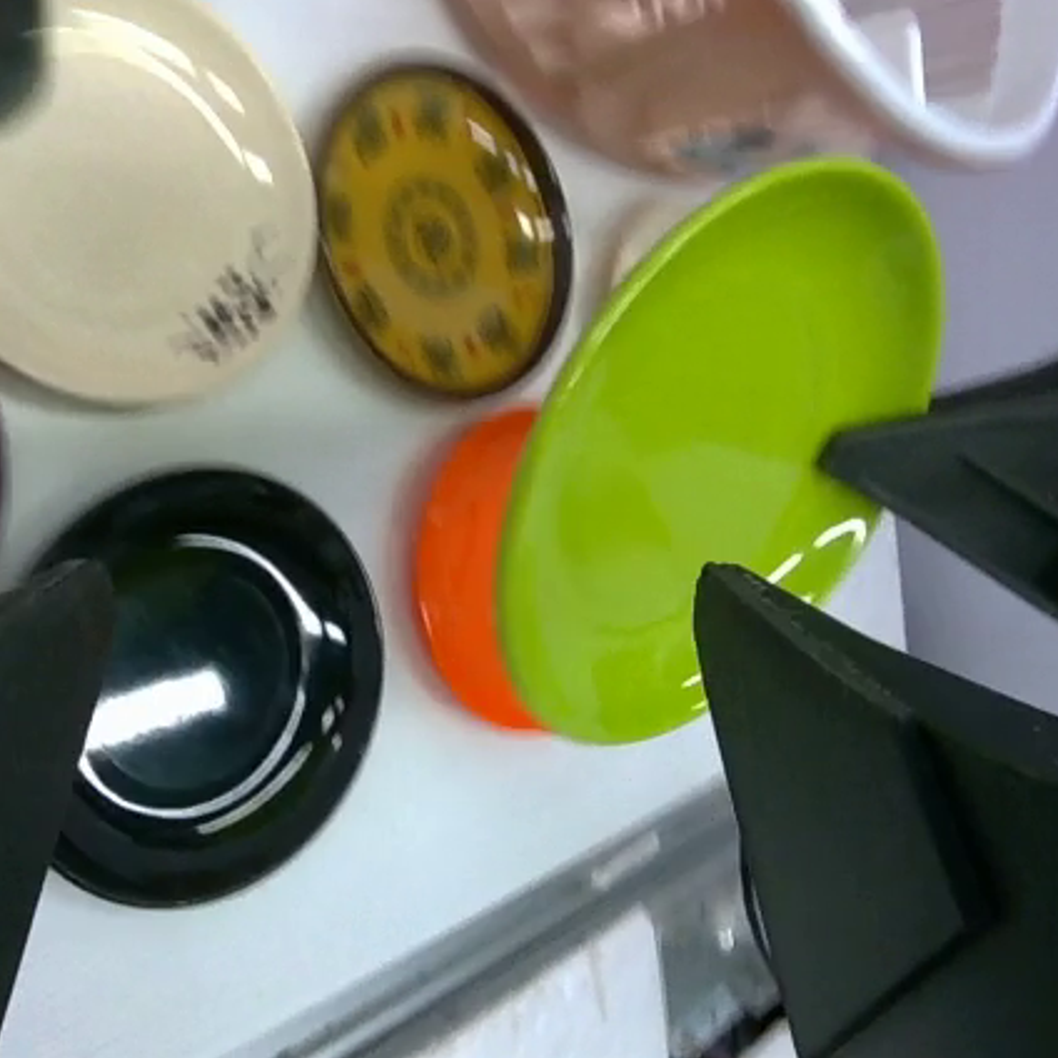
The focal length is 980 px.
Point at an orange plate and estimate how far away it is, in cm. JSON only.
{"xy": [462, 517], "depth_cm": 40.9}
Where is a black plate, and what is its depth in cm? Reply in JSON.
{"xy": [240, 699], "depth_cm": 35.4}
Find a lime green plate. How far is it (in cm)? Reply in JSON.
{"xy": [777, 323], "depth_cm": 23.9}
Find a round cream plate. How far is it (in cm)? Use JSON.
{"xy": [96, 168], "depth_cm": 33.1}
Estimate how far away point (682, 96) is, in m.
0.43
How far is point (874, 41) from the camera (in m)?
0.59
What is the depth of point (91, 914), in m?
0.32
